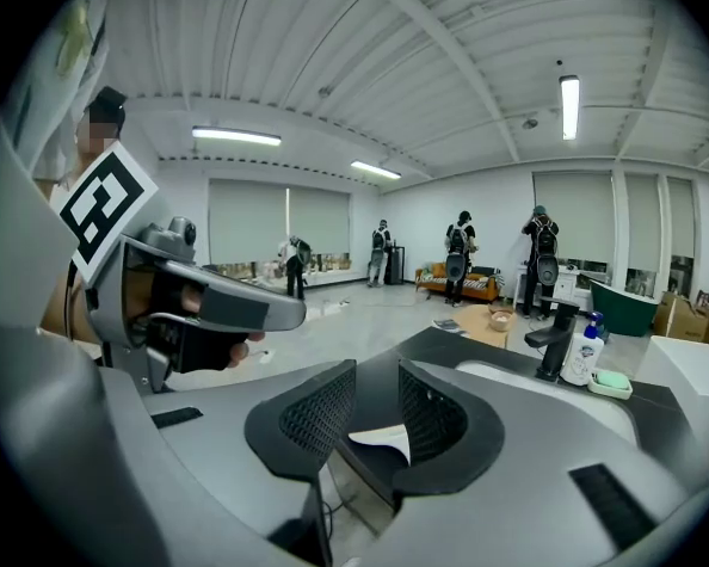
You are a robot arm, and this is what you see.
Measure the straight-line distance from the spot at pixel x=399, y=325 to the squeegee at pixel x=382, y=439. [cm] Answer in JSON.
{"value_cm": 221.4}
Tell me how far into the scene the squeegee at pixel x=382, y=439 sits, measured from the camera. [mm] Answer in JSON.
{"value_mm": 212}
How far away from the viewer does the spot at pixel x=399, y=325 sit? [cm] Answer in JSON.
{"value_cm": 232.8}
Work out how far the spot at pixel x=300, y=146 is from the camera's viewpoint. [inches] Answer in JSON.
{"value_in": 103.9}
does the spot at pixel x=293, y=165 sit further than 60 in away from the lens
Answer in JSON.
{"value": true}
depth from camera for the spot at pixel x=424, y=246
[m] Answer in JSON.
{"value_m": 4.089}
